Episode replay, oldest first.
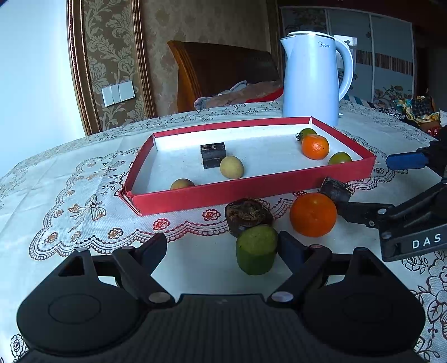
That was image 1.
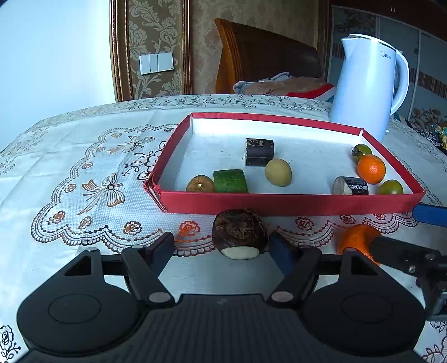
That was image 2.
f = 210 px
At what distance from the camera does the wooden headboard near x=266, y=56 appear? 1.258 m
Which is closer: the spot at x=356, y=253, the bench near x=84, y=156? The spot at x=356, y=253
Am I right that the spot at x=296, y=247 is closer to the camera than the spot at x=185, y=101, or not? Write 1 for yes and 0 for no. 1
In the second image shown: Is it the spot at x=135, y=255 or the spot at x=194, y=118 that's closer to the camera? The spot at x=135, y=255
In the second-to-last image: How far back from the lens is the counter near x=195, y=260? 0.167 m
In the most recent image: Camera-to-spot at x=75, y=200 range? 0.199 m
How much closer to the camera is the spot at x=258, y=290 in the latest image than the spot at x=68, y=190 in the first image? 0.150 m
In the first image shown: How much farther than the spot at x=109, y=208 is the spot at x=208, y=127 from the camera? 0.133 m
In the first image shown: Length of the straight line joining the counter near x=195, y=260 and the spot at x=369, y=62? 3.764 m
